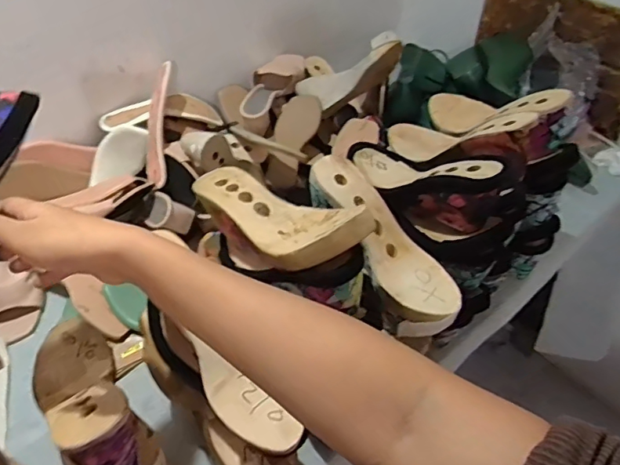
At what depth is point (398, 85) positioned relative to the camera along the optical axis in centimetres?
106.6

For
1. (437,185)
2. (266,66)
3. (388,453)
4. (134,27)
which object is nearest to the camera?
(388,453)

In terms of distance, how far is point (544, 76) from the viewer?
1.036 meters

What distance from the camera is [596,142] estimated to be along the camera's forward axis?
3.491ft

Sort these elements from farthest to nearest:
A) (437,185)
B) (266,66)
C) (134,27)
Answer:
(266,66) → (134,27) → (437,185)

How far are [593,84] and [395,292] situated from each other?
723 mm

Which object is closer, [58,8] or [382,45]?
[58,8]

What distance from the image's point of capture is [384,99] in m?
1.059

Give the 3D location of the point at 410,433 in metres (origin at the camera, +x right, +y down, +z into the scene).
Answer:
(0.052, 0.105, 0.277)

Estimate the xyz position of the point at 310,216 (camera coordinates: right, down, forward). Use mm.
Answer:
(0, -17, 548)

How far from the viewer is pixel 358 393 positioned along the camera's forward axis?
0.289 m

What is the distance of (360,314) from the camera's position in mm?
538

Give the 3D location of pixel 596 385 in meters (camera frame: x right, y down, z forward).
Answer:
(0.718, 0.383, 1.358)

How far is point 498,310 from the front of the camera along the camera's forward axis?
124.2 cm

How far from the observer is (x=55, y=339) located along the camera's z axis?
1.800 ft

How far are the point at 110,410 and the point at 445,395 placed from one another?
10.26 inches

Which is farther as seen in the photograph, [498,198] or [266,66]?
[266,66]

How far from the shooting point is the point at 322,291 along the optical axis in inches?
19.69

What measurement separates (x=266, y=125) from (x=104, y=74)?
317 millimetres

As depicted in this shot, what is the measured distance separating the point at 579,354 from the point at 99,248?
127.6 cm

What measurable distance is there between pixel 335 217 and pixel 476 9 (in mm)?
897

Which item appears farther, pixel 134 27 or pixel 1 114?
pixel 134 27

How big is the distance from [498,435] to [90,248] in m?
0.262
